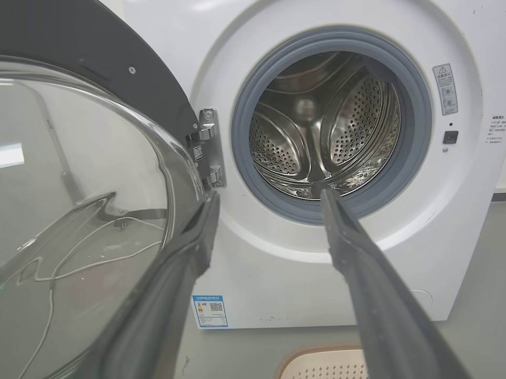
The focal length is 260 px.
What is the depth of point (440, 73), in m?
0.40
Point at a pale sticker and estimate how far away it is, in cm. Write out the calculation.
Position in the image: (442, 70)
Opposite edges: (441, 65), (451, 113)
Size in pixels = sqrt((451 - 441)^2 + (113 - 65)^2) = 49 px
Actual size: about 8.1 cm
Depth = focal length * actual size / size in pixels = 260 * 8.1 / 49 = 43.0 cm
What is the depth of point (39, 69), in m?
0.21
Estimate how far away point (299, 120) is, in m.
0.81
